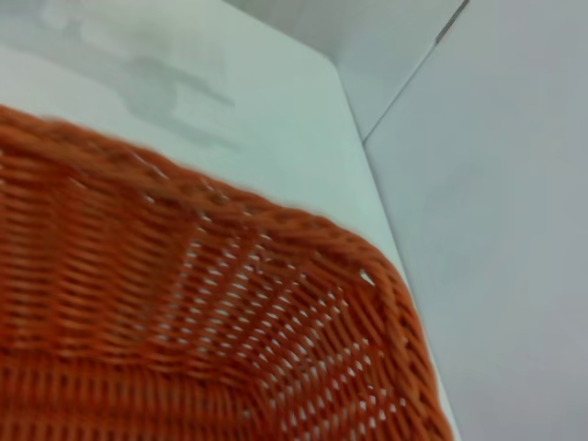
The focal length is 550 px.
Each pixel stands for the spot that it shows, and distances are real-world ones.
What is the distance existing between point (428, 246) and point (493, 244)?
0.064 m

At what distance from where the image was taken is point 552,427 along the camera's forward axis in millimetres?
281

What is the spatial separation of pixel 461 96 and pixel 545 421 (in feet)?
0.792

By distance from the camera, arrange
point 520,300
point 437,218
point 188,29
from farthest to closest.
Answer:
point 188,29
point 437,218
point 520,300

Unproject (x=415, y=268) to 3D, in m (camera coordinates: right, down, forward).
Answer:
(0.086, 0.035, 0.415)

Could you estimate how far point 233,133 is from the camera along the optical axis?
445 millimetres

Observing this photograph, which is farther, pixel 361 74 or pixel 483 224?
pixel 361 74

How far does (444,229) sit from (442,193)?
0.030 meters

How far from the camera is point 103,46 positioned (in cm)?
43.6

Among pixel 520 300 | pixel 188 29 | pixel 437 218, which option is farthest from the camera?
pixel 188 29

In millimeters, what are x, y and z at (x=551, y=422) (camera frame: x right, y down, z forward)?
(126, 101, 282)

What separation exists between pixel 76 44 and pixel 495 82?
308 millimetres

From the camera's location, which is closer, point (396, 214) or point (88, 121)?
point (88, 121)

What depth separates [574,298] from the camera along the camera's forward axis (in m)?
0.290

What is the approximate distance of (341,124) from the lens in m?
0.557

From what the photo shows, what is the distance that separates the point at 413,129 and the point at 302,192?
116 mm

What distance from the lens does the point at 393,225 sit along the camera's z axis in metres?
0.457

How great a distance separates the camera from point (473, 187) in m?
0.384

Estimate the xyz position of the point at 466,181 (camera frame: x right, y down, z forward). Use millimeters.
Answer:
(116, -28, 392)

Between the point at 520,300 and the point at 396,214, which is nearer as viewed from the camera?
the point at 520,300

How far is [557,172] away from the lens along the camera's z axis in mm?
324

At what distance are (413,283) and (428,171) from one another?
0.296 feet

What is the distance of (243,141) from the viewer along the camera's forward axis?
44.4cm
